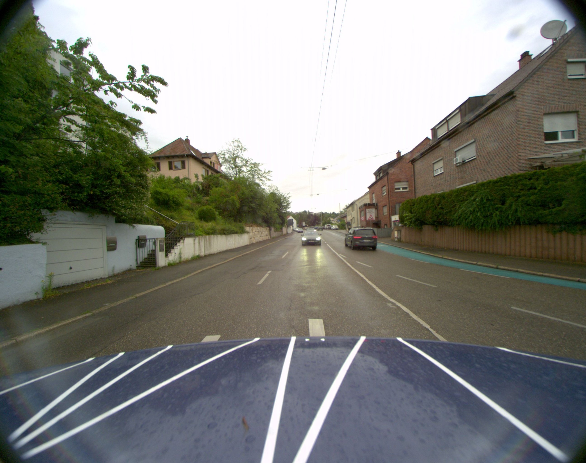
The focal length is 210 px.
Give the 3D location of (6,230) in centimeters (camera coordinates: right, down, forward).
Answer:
(-677, -7, 484)

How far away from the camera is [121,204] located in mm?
8250

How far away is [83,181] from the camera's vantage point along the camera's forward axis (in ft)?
22.5

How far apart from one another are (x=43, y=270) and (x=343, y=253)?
13.0 metres

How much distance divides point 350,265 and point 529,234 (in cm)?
842

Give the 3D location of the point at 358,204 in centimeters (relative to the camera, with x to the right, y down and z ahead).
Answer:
(1360, -619, 4331)

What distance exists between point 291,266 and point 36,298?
26.2 feet

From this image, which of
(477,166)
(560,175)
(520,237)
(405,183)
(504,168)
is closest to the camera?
(560,175)

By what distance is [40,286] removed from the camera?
5.50 metres

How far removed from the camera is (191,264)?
1182cm

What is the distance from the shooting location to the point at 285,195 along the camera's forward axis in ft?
155

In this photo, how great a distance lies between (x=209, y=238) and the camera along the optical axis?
48.5 ft

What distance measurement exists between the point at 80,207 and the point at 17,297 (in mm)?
3805

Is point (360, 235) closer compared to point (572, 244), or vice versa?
point (572, 244)

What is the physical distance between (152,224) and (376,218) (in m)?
30.3

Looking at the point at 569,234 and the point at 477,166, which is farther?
the point at 477,166

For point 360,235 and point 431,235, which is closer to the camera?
point 360,235

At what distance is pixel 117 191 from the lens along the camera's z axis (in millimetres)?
8573

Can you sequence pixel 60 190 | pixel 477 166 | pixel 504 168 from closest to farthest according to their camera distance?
pixel 60 190
pixel 504 168
pixel 477 166

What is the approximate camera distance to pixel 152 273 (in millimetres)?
9423

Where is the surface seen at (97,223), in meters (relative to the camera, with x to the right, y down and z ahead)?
(-7.93, -0.40, 8.31)

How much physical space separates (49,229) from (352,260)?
39.4 ft

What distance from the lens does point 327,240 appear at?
27451 millimetres
